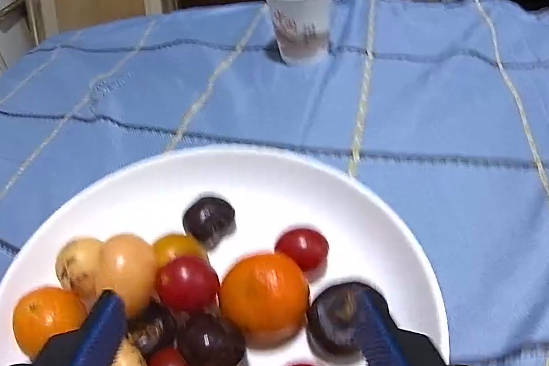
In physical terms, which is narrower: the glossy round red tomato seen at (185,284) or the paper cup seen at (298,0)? glossy round red tomato
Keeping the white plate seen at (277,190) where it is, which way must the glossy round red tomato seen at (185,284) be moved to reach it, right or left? right
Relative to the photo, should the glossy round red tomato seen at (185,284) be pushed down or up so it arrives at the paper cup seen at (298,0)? up
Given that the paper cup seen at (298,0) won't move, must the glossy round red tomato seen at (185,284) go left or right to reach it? right
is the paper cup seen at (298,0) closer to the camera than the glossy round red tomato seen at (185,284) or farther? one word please farther
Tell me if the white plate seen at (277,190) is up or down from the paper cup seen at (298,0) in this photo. down
